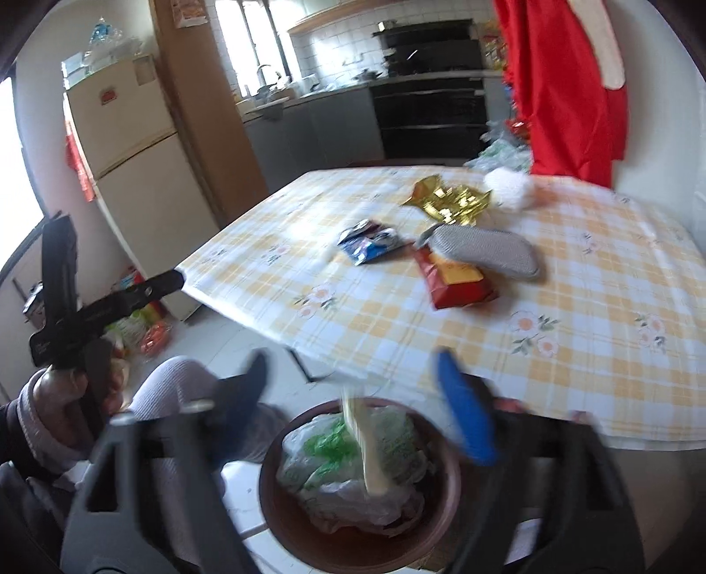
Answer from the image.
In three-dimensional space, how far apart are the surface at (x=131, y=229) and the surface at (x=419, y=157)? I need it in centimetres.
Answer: The distance is about 205.6 centimetres.
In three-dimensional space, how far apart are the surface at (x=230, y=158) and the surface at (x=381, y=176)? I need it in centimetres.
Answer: The distance is about 94.6 centimetres.
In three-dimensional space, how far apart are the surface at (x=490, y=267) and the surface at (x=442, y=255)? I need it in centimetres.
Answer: The distance is about 6.2 centimetres.
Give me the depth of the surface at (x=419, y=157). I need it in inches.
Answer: 79.6 inches or so.
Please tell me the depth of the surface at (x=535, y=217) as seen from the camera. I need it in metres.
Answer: Looks like 0.401 metres.
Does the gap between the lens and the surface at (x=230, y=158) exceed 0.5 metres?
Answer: Yep
